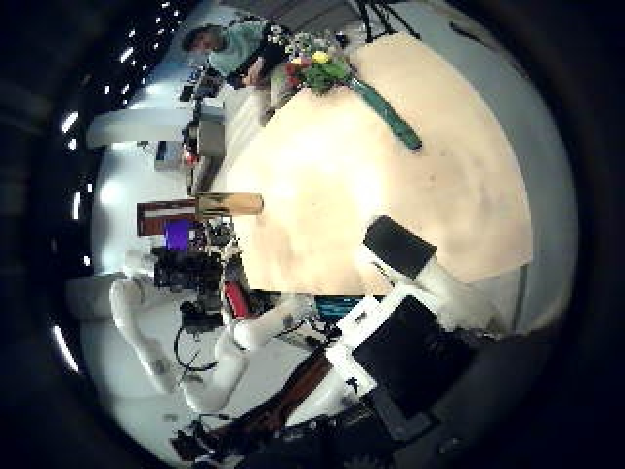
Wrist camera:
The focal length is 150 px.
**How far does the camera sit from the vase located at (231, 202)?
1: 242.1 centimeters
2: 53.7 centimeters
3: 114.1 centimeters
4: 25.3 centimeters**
2

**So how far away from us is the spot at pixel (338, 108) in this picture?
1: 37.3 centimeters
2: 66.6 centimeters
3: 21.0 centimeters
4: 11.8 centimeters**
1

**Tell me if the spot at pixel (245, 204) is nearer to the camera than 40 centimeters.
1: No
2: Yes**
1

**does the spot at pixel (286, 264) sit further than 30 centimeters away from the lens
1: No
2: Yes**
2

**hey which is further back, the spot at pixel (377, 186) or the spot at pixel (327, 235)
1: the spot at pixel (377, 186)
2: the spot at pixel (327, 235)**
2

